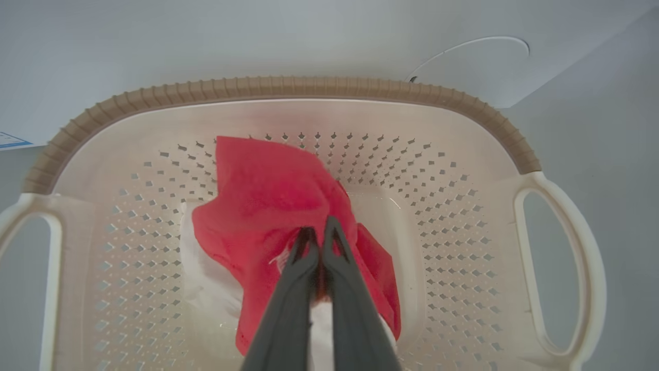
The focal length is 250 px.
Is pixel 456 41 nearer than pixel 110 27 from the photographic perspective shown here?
No

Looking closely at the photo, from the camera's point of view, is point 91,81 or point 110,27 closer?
point 110,27

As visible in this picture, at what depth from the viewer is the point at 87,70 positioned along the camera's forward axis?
0.175 meters

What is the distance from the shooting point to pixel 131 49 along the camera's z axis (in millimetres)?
164

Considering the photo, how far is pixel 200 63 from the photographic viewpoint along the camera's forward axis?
0.621 ft

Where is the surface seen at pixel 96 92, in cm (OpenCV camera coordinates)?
(-19.5, -9.0, 20.0)

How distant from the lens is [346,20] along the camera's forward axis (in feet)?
0.555

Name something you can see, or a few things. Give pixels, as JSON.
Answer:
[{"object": "red-and-white clothes", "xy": [268, 205]}, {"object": "basket", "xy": [288, 88]}]

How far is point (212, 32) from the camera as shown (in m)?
0.163

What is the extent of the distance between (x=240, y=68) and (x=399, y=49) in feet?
0.436

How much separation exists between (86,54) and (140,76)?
0.116ft

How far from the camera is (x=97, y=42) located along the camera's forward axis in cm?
15.3

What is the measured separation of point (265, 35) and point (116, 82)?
13.0 centimetres

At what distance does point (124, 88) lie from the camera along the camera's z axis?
202 mm

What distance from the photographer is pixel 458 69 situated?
25.0 cm

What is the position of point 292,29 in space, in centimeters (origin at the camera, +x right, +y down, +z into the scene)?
(-2.6, -11.8, 17.1)

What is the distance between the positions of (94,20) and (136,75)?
0.179ft
